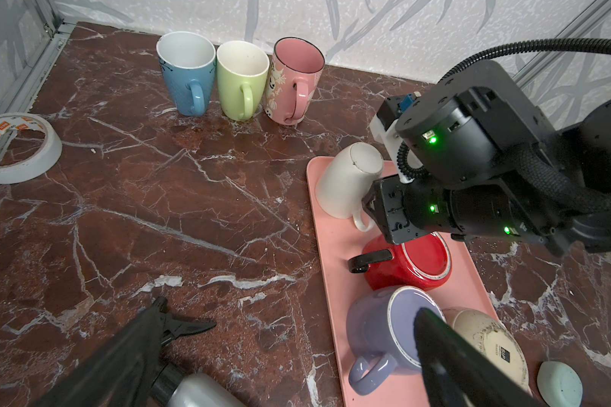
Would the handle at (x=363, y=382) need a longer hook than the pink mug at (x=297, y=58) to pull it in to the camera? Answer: No.
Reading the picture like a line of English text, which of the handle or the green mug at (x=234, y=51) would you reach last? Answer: The handle.
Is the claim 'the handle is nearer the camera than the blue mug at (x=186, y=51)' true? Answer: Yes.
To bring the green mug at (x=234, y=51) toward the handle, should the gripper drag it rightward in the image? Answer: Yes.
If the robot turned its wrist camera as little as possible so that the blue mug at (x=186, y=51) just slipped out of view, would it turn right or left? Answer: Right.
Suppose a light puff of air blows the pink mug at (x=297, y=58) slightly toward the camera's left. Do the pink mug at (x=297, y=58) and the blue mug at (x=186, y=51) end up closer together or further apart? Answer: Closer together.
